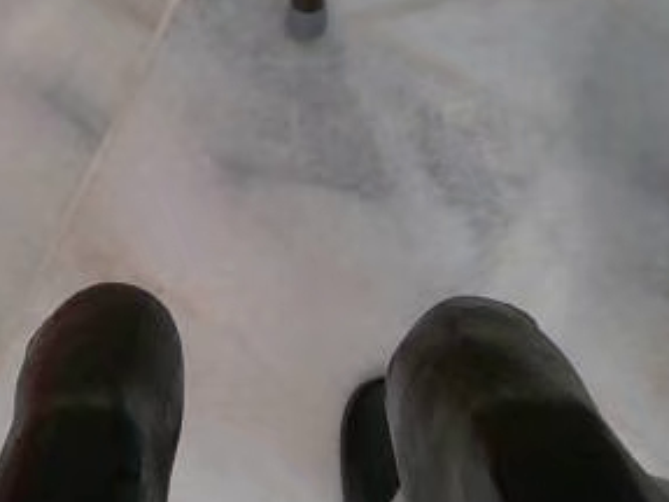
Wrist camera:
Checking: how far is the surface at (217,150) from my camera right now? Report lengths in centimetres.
64.6 cm

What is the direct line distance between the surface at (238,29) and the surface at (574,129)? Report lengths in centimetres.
23.5 cm

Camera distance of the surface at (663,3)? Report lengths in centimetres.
66.7 cm

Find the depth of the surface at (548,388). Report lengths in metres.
0.081 m

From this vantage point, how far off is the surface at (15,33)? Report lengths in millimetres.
645 mm

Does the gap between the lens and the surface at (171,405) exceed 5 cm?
Yes

